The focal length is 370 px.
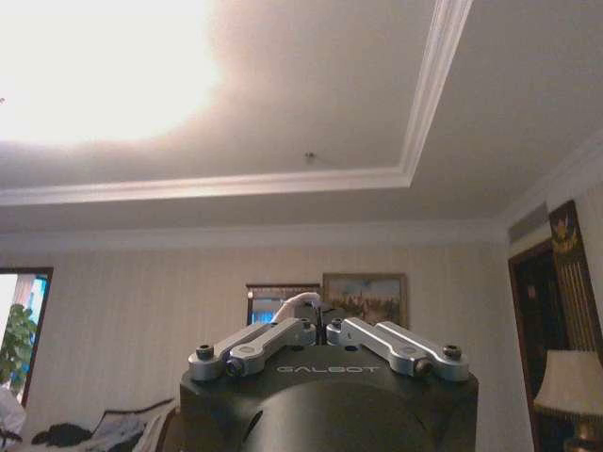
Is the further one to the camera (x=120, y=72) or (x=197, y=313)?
(x=197, y=313)

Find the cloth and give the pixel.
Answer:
(294,302)

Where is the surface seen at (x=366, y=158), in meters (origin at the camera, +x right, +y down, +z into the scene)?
(0.519, -0.510, 2.692)

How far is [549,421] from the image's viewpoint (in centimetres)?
292.1

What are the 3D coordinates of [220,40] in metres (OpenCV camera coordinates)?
(-0.336, -0.833, 1.627)

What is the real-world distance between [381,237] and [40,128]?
9.785 feet

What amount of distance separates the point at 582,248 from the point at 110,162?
3344 mm

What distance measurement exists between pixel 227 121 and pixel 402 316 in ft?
7.979

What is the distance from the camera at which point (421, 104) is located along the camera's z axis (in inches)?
78.02

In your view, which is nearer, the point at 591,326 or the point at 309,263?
the point at 591,326

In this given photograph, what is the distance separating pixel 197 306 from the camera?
3878 mm

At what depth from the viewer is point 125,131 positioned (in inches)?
93.67

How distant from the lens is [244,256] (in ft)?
12.966

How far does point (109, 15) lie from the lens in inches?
59.28

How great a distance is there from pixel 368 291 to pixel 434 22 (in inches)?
102.61

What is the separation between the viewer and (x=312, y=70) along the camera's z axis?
1.798m

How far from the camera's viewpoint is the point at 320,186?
2.936 metres
